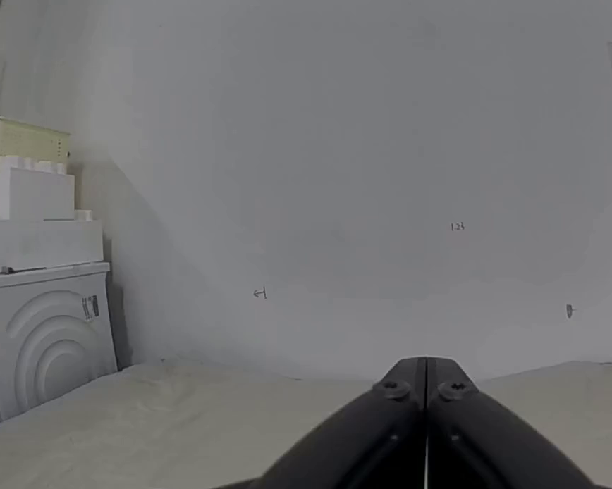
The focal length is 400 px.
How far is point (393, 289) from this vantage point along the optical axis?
119.0 cm

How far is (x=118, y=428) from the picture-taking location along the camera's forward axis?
871 millimetres

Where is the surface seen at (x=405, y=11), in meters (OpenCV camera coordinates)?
(0.290, -0.761, 1.126)

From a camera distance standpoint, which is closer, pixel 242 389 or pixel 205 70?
pixel 242 389

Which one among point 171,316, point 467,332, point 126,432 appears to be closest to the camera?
point 126,432

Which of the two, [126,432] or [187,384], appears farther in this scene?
[187,384]

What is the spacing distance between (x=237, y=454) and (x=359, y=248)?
69.2 centimetres

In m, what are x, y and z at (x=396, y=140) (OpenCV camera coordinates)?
(0.269, -0.316, 1.161)

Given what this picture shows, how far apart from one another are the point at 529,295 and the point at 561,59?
764 millimetres

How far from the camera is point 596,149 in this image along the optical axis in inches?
37.58

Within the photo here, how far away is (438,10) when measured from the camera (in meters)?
1.09

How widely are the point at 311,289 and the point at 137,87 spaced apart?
1.07 metres

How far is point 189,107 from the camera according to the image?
1.41 m

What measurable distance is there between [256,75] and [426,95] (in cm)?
59.5

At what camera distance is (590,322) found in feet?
3.26

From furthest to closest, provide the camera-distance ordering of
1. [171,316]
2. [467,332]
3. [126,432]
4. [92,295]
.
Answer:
1. [171,316]
2. [92,295]
3. [467,332]
4. [126,432]

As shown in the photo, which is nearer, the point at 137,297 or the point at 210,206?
the point at 210,206

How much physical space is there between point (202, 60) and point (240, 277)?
795mm

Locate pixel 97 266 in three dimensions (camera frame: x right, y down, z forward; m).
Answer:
(-0.774, 0.101, 1.386)

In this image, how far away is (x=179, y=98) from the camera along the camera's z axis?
4.669 ft

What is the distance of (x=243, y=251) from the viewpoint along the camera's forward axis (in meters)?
1.35

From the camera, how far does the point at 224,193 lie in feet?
4.48

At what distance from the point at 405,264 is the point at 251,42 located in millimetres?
936
